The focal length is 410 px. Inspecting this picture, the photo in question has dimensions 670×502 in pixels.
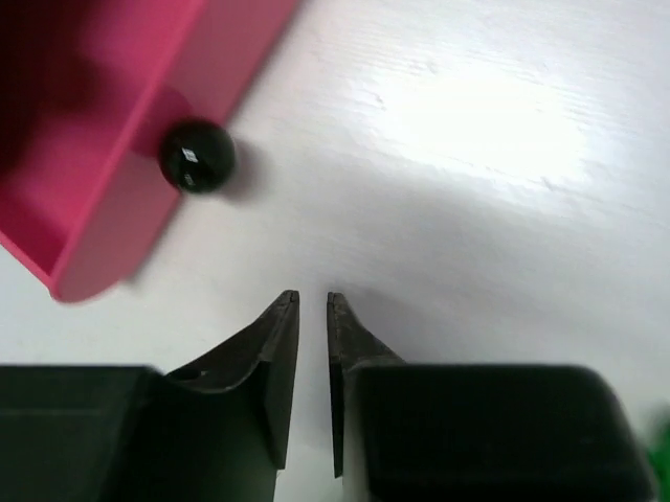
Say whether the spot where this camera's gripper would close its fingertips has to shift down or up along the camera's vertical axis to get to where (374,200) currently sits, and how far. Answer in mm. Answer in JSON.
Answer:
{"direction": "up", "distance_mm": 41}

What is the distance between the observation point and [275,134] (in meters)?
0.185

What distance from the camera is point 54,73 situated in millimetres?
201

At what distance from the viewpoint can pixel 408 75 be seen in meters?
0.167

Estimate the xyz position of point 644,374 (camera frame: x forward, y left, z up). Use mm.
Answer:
(163, -128, -48)

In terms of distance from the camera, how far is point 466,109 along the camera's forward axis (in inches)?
6.44

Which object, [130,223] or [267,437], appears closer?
[267,437]

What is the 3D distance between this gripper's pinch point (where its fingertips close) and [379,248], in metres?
0.048

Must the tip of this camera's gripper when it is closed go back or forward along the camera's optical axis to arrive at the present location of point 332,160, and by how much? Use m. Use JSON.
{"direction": "forward", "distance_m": 0.031}

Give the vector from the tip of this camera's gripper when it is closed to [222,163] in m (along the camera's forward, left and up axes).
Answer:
(0.011, 0.035, 0.052)

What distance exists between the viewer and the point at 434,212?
17.3cm

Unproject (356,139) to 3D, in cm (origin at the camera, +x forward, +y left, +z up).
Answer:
(17.7, -1.3, 5.0)

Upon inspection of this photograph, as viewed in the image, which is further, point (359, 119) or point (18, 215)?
point (18, 215)

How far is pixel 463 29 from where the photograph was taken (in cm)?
15.9

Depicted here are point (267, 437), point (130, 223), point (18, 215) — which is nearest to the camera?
point (267, 437)

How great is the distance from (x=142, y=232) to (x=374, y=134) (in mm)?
113

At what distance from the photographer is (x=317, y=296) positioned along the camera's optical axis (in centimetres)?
19.4

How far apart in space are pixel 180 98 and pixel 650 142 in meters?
0.173

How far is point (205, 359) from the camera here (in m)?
0.086

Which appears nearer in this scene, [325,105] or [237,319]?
[325,105]

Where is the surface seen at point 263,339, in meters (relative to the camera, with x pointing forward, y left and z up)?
(0.097, 0.015, -0.020)

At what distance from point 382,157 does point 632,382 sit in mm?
138

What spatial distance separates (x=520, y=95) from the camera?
0.518 feet

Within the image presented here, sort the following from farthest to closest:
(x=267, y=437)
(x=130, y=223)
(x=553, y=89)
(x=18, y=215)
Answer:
(x=18, y=215)
(x=130, y=223)
(x=553, y=89)
(x=267, y=437)

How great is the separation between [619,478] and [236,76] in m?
0.173

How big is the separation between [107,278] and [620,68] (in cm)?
22.8

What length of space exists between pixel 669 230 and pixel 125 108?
0.238 meters
